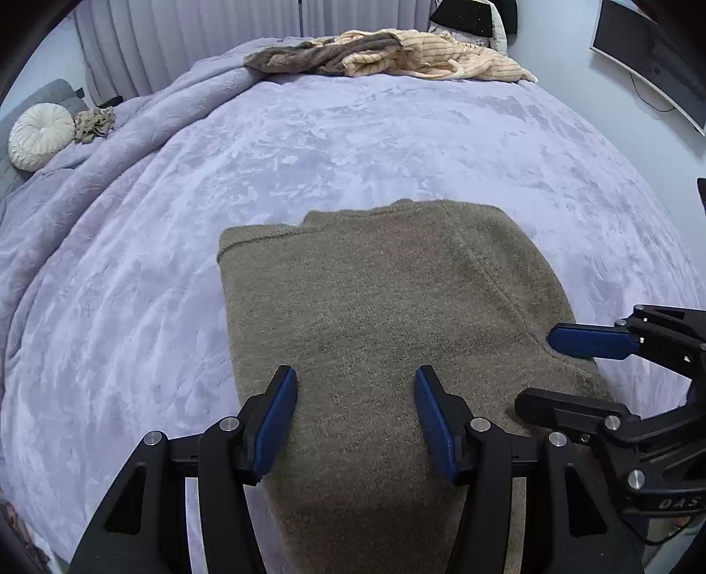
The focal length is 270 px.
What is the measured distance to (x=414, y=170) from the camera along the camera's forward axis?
0.271 m

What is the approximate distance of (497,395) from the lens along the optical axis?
114 millimetres

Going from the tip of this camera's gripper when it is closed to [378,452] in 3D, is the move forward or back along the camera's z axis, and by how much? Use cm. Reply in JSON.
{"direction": "back", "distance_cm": 3.0}

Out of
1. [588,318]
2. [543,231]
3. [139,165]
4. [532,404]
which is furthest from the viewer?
[139,165]

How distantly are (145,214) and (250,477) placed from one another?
0.344 m

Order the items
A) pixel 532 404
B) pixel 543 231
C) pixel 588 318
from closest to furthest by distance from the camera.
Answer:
pixel 532 404, pixel 588 318, pixel 543 231

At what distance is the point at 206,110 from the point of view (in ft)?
1.326

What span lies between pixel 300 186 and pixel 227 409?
0.214 meters

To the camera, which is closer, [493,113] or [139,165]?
[139,165]

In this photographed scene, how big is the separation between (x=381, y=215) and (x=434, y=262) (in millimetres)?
57

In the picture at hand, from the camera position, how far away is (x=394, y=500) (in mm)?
88

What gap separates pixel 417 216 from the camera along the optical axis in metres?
0.182

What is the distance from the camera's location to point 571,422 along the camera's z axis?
7.7 centimetres

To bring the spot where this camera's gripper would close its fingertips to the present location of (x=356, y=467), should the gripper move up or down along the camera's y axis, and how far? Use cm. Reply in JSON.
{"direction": "down", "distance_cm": 3.3}

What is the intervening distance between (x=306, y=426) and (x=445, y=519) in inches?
2.91

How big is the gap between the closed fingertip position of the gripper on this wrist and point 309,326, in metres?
0.033

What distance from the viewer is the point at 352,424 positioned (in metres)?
0.108

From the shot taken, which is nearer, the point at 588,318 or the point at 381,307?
the point at 381,307

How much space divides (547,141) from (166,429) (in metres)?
0.629

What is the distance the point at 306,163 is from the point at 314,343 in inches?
8.95

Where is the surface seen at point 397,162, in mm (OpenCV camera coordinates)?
(48, -157, 277)

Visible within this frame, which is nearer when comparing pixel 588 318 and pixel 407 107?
pixel 588 318

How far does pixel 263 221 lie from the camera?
23.4cm

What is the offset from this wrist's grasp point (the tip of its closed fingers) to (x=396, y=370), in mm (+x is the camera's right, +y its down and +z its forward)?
(20, -3, -7)

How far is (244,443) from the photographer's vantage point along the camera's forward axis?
6.9cm

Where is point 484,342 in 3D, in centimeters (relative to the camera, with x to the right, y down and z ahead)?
(6.7, 2.1, 12.9)

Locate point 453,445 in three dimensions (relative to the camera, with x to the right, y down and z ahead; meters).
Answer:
(0.030, 0.043, 0.071)
